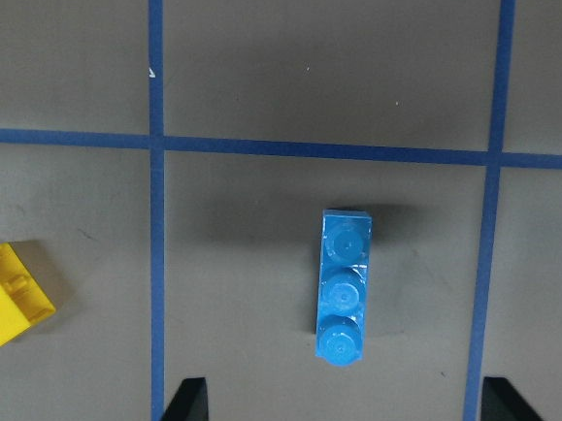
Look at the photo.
Operator: Would the blue block at (342,287) remain out ahead of the end effector after it moves 250 mm forward? (yes/no)
Robot: No
Operator: Report the blue block at (342,287)'s offset above or below the gripper's aim line in the gripper frame. Report lengths in mm. No need to be exact.
Robot: up by 9
